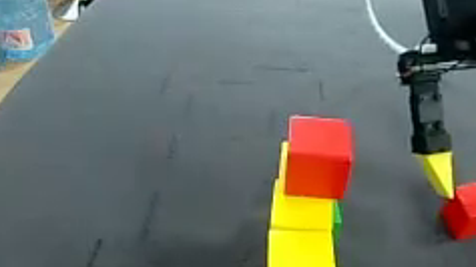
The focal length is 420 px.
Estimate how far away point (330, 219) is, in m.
0.206
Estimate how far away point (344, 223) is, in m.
0.314
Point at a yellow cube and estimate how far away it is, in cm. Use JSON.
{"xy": [300, 255], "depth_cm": 19.0}
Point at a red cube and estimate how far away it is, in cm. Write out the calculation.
Location: (318, 167)
Edge pixels: (316, 195), (322, 119)
Size in the image = sqrt((322 - 316)^2 + (195 - 119)^2) = 76 px
True size ≈ 3.8 cm
Depth = focal length * true size / size in the image = 420 * 3.8 / 76 = 21.0 cm
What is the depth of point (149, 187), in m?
0.327
